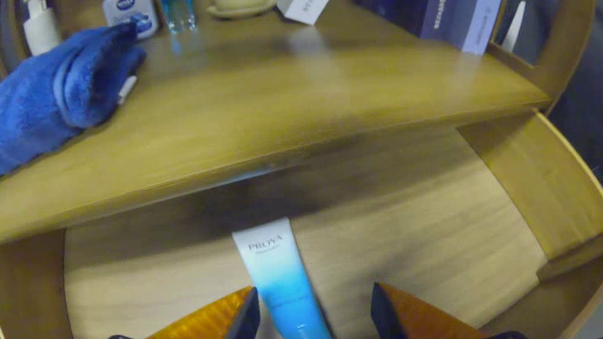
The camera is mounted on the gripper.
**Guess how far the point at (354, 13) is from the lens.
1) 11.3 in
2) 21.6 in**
1) 11.3 in

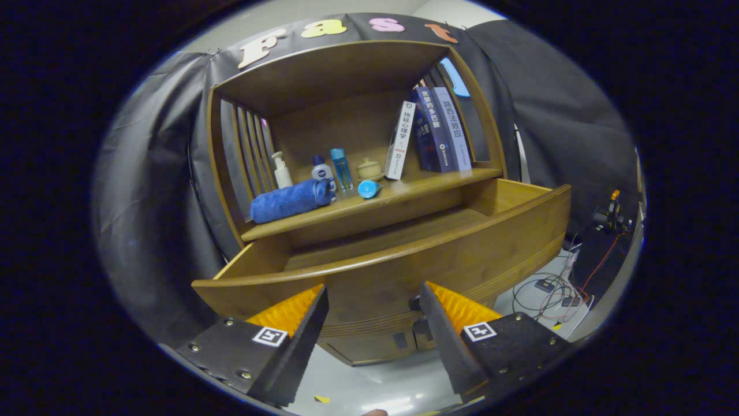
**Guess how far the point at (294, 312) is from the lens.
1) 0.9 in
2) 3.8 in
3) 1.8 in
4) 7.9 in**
2) 3.8 in

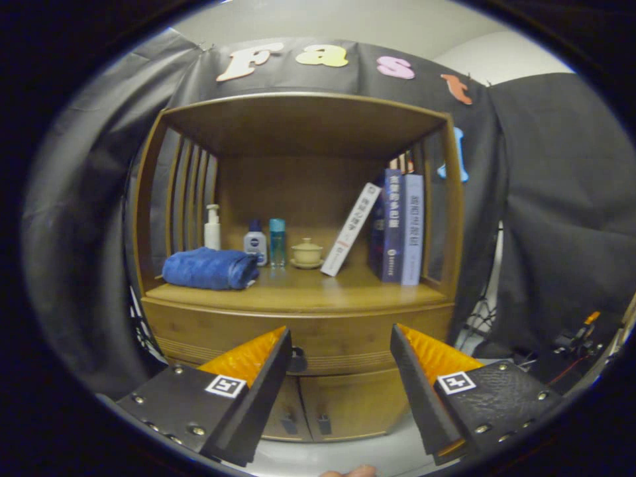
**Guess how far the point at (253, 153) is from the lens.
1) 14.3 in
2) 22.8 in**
2) 22.8 in

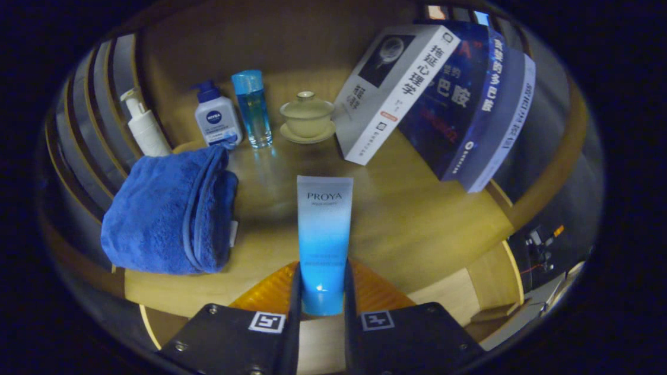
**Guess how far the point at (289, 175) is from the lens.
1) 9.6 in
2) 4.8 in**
1) 9.6 in

